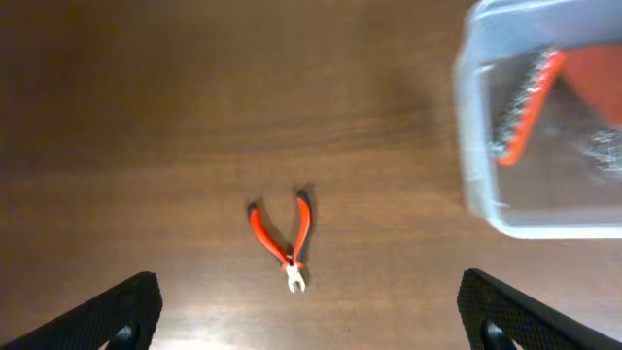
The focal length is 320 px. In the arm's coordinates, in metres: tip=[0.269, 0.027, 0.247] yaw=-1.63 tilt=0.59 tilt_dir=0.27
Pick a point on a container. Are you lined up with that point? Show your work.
Container: pixel (547, 198)
Spot straight below the gripper: (359, 230)
Error right in the image ≈ 0.185 m
Error up in the image ≈ 0.035 m
Image right, in the arm's axes = (cos(yaw), sin(yaw)) = (cos(-1.63), sin(-1.63)) = (-0.059, -0.998)
Image up, in the arm's axes = (-sin(yaw), cos(yaw)) = (0.998, -0.059)
Move = error right × image right + error up × image up = 0.185 × (-0.059, -0.998) + 0.035 × (0.998, -0.059) = (0.024, -0.187) m
New position = tip + move = (0.269, 0.027) + (0.024, -0.187) = (0.293, -0.160) m
Distance to move = √(0.024² + (-0.187)²) = 0.189 m
Lined up (within 0.02 m)? 0.189 ≥ 0.02, so no
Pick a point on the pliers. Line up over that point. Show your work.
Pliers: pixel (293, 263)
Spot straight below the gripper: (359, 230)
Error right in the image ≈ -0.071 m
Error up in the image ≈ -0.037 m
Image right, in the arm's axes = (cos(yaw), sin(yaw)) = (cos(-1.63), sin(-1.63)) = (-0.059, -0.998)
Image up, in the arm's axes = (-sin(yaw), cos(yaw)) = (0.998, -0.059)
Move = error right × image right + error up × image up = -0.071 × (-0.059, -0.998) + (-0.037) × (0.998, -0.059) = (-0.033, 0.073) m
New position = tip + move = (0.269, 0.027) + (-0.033, 0.073) = (0.236, 0.100) m
Distance to move = √((-0.033)² + 0.073²) = 0.080 m
Already lined up (within 0.02 m)? 0.080 ≥ 0.02, so no
